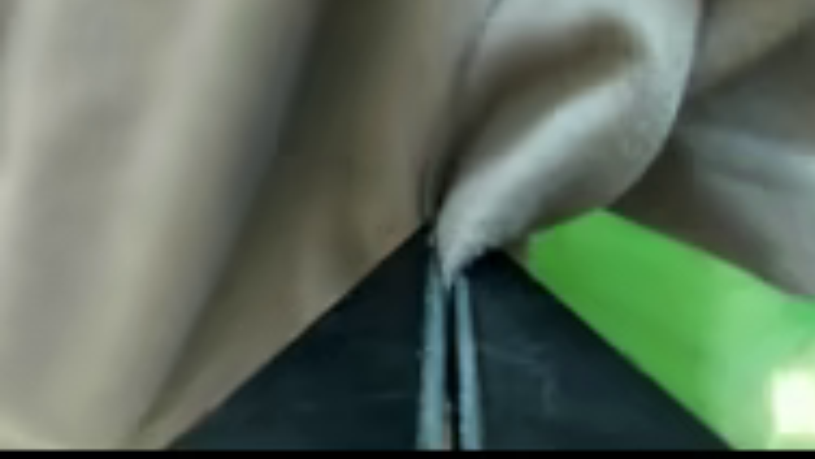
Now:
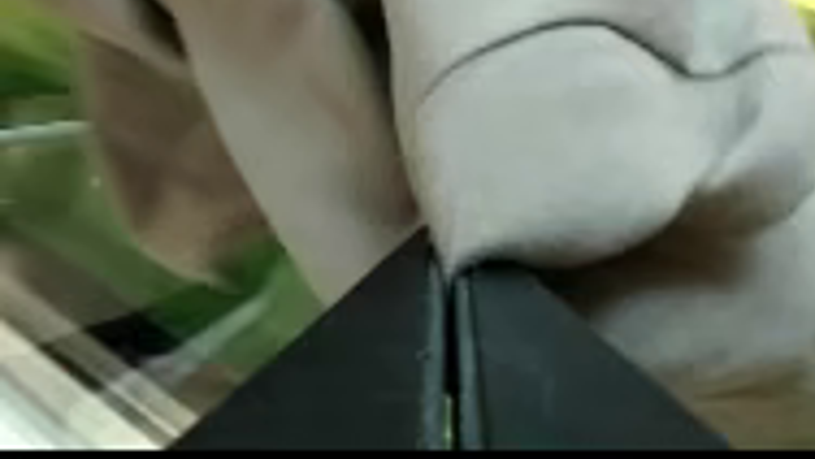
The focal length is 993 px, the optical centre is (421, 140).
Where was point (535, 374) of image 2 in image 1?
on the gripper
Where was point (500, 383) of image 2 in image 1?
on the gripper
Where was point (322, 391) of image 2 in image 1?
on the gripper
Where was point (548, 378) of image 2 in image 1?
on the gripper
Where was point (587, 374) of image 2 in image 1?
on the gripper
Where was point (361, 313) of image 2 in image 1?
on the gripper
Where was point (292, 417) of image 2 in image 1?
on the gripper
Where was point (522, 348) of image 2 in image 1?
on the gripper
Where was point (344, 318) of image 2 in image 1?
on the gripper
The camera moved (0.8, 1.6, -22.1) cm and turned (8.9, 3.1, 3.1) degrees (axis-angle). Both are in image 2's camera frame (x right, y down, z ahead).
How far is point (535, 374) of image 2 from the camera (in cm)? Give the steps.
Match in image 1: it moves with the camera, so can't triangulate
Depth by eye: about 11.2 cm
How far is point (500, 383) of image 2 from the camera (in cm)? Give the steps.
Match in image 1: it moves with the camera, so can't triangulate
Depth by eye: about 11.1 cm
